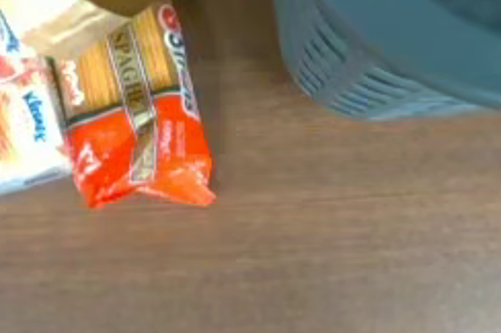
I'm about to grab the red-orange packet located at [138, 142]. How wide is it? In cm, please. Round it. Digits only.
8

